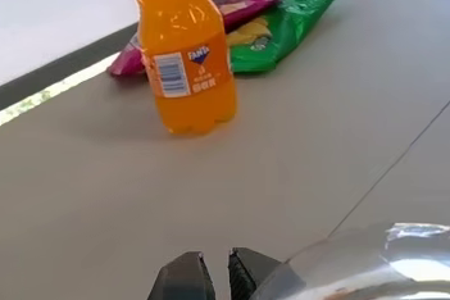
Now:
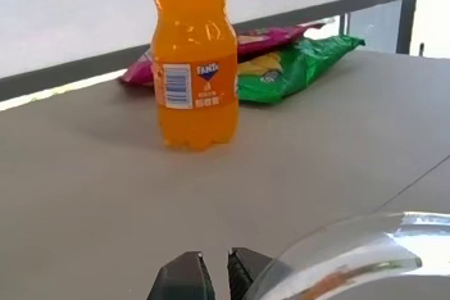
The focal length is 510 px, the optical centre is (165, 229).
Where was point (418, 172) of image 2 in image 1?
[425, 119]
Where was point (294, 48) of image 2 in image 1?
[278, 8]
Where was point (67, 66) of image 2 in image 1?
[54, 64]
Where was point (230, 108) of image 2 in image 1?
[227, 86]
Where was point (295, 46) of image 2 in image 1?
[279, 6]
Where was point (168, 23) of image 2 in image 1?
[151, 15]
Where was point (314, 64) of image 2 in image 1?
[302, 21]
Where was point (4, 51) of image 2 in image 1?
out of view
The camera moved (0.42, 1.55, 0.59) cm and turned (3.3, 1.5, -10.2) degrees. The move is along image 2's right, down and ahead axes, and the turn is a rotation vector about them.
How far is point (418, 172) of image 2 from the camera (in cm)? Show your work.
Same point in image 1: (425, 119)
Lens distortion: small
Without the rotation = (425, 119) rotated by (-3.3, -1.5, 10.2) degrees = (419, 196)
Shift in y = 196 - 172 = 24 px
Pixels from centre = 196 - 229 = -33 px
Depth = (focal length * move down - pixels from centre * move ahead) / shift = (510 * 1.55 - (-33) * 0.59) / 24 = (790.5 - (-19.47)) / 24 = 809.97 / 24 = 33.7 cm
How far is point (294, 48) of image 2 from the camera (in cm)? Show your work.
Same point in image 1: (278, 8)
Lens distortion: small
Without the rotation = (278, 8) rotated by (-3.3, -1.5, 10.2) degrees = (296, 65)
Shift in y = 65 - 48 = 17 px
Pixels from centre = 65 - 229 = -164 px
Depth = (focal length * move down - pixels from centre * move ahead) / shift = (510 * 1.55 - (-164) * 0.59) / 17 = (790.5 - (-96.76)) / 17 = 887.26 / 17 = 52.2 cm
